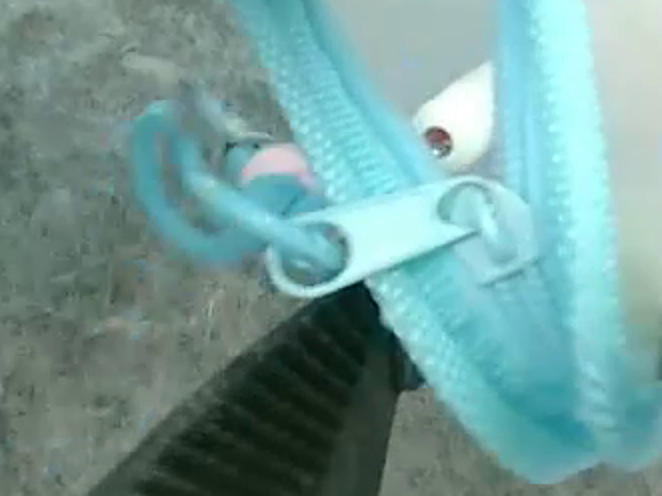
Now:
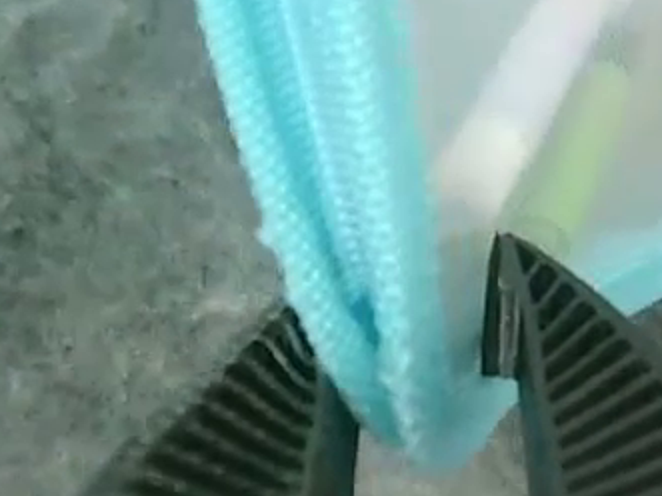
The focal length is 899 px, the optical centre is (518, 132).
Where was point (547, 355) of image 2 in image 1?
on the gripper
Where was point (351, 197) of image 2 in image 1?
moved
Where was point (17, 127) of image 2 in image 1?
out of view
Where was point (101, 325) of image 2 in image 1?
[0, 315]
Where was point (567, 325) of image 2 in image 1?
on the gripper
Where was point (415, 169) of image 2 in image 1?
moved
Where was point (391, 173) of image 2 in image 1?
moved
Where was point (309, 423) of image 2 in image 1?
on the gripper
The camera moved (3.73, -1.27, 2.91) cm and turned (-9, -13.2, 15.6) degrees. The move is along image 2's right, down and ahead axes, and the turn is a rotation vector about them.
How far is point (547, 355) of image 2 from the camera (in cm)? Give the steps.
In image 1: it moves with the camera, so can't triangulate
Estimated depth ≈ 10.9 cm
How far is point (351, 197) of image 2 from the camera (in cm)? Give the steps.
In image 1: it moved, so can't triangulate
Estimated depth ≈ 10.5 cm
